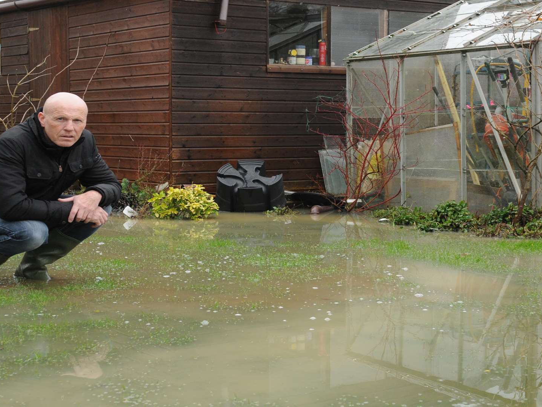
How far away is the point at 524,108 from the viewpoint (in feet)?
30.2

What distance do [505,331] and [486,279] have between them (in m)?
1.61

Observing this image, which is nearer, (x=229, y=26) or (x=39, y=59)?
(x=229, y=26)

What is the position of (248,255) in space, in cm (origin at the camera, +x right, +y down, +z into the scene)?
(-21, 49, 727)

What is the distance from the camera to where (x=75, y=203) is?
209 inches

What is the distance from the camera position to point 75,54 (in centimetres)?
1330

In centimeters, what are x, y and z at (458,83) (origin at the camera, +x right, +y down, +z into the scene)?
(242, -155, 990)

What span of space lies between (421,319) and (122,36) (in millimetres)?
8784

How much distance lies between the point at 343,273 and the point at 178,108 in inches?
233

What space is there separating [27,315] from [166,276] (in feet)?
5.06

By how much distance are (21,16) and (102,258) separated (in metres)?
9.33

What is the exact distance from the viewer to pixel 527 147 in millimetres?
9151

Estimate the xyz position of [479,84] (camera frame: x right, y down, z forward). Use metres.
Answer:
(2.59, -1.47, 9.51)

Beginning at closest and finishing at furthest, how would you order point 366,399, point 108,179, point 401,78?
point 366,399, point 108,179, point 401,78

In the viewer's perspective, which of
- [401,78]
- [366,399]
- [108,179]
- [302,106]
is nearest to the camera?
[366,399]

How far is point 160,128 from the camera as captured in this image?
1172 cm

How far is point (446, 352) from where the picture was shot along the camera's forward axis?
163 inches

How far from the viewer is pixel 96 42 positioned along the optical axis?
1280cm

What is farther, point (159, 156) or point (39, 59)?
point (39, 59)

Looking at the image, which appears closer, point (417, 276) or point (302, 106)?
point (417, 276)

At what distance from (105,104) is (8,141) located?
7.82 m

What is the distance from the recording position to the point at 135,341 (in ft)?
14.1

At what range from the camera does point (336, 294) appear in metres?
5.57
